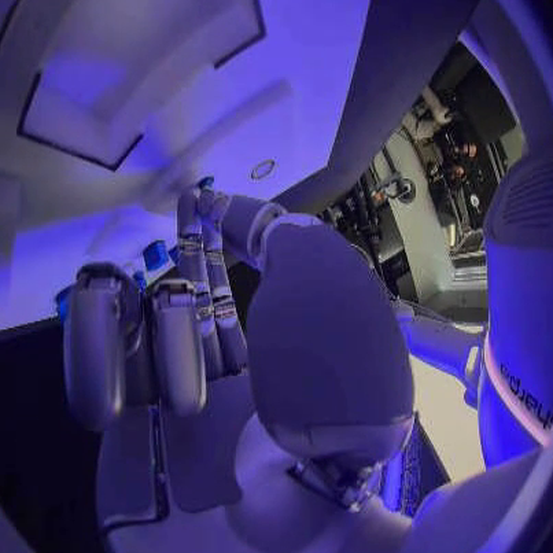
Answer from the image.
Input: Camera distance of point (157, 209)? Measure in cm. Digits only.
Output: 11.2
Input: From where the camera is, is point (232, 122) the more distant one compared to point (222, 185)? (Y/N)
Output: N
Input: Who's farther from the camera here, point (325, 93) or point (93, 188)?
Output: point (325, 93)
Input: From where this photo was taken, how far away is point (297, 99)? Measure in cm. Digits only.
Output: 9.6
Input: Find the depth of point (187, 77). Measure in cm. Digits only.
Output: 4.0
